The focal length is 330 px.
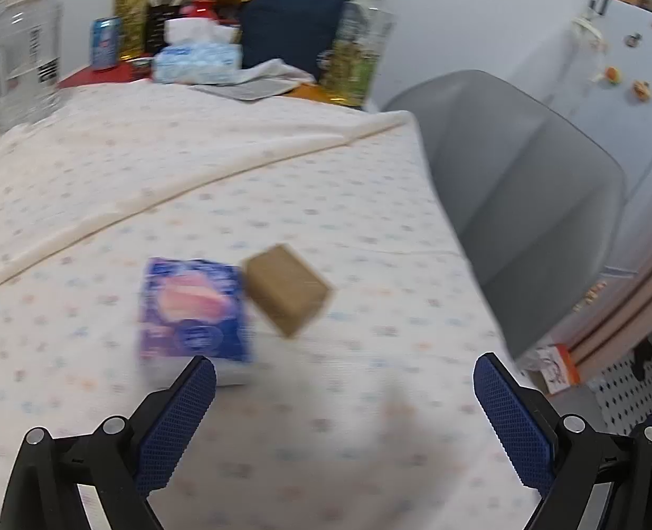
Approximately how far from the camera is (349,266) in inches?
9.36

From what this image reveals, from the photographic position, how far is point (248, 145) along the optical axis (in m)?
0.304

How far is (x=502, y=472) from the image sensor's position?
14.7 cm

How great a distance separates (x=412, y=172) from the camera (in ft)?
1.263

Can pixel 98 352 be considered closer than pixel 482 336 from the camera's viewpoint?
Yes

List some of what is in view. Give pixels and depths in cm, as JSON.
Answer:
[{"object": "chair", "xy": [518, 177], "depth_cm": 46.9}, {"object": "purple packet", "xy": [193, 314], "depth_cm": 15.2}, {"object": "table", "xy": [79, 182], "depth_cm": 22.3}, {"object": "small brown box", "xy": [288, 288], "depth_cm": 17.3}]

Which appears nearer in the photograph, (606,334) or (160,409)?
(160,409)

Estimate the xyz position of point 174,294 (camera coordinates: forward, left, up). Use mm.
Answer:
(156, 79, -15)

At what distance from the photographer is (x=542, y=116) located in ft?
1.458

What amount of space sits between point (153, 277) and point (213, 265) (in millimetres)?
37

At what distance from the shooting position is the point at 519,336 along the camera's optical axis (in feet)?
1.363

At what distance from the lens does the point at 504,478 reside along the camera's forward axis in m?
0.145

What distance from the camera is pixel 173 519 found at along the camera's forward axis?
0.100 m

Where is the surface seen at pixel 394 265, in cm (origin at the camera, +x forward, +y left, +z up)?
(25.2, -5.3, 0.0)

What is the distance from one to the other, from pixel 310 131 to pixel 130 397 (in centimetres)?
32.4

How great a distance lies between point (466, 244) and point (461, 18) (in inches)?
29.09

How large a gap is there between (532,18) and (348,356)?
1183 millimetres

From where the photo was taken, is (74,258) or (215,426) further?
(74,258)
